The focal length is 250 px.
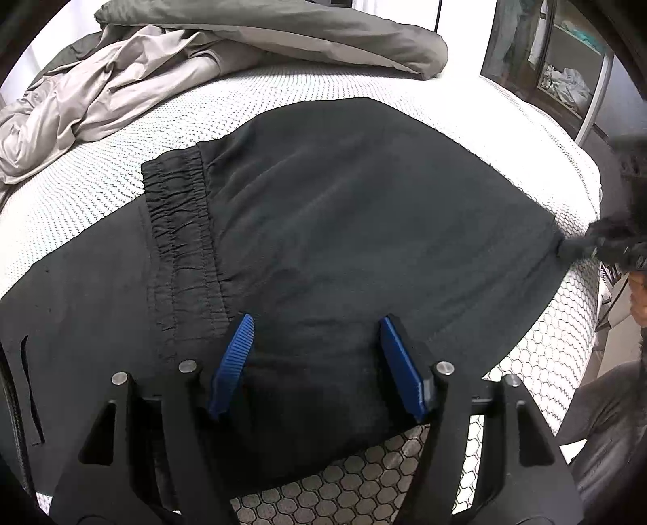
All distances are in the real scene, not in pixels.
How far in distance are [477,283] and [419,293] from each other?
0.151ft

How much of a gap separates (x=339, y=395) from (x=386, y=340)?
34mm

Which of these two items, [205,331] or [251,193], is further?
[251,193]

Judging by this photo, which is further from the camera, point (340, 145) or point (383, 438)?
point (340, 145)

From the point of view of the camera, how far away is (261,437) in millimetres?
93

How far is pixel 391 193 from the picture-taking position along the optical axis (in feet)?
0.56

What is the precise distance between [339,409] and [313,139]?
0.19 meters

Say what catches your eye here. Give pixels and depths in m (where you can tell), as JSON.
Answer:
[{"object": "dark grey pillow", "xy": [323, 36]}, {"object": "crumpled grey duvet", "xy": [121, 84]}, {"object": "glass-door shelf", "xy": [566, 68]}, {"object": "elastic waistband", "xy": [182, 225], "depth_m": 0.156}, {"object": "white honeycomb mattress", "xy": [557, 355]}]

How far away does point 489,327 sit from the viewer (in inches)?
4.86

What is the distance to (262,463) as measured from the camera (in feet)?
0.28

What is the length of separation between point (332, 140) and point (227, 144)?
0.09 metres

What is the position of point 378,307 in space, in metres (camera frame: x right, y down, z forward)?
(0.032, 0.025, 0.128)

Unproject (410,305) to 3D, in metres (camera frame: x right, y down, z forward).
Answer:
(0.050, 0.024, 0.129)

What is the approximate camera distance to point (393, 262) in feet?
0.47

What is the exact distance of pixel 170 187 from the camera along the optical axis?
6.37 inches

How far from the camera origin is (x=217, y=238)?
0.492ft

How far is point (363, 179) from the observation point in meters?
0.17

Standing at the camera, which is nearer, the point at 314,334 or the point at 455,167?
the point at 314,334
